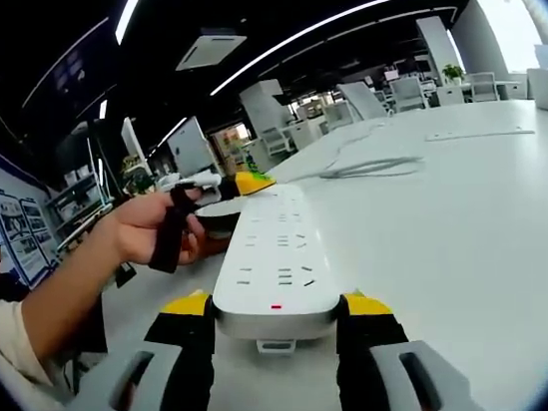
Please tell me the depth of the spot at x=361, y=143 as seen from the camera.
=> 53.0 cm.
Give me the depth of the spot at x=217, y=307.
=> 9.4 cm.
the depth at the spot at x=314, y=172?
=> 43.6 cm.
The spot at x=298, y=146 is how far from the camera?
=> 359.7 cm.
Could you work out the distance between the spot at x=314, y=172 and the spot at x=341, y=34?
=> 540.8 cm.
The spot at x=299, y=161 vs the spot at x=315, y=360: how much deeper into the scene is the first?
=> 50.8 cm.
What's the range from the camera to the spot at x=341, y=34?
=> 363.8 cm.
how far apart the spot at x=217, y=307 and the spot at x=299, y=161
=> 55.0 cm.
